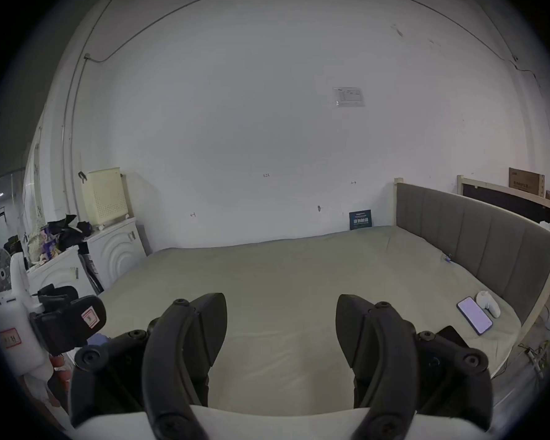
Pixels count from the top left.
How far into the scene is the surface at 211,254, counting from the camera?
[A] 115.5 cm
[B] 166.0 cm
[A]
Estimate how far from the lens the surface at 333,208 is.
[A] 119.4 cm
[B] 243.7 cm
[A]
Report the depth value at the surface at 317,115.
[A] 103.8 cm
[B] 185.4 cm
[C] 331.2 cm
[A]
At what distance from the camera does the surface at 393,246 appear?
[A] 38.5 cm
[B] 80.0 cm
[B]
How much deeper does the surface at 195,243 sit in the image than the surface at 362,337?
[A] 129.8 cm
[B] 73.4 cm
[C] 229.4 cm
[A]
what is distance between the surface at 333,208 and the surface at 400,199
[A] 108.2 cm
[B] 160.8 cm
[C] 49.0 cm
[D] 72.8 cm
[C]
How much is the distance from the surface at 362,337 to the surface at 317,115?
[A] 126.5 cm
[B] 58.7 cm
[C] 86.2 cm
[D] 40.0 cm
[A]
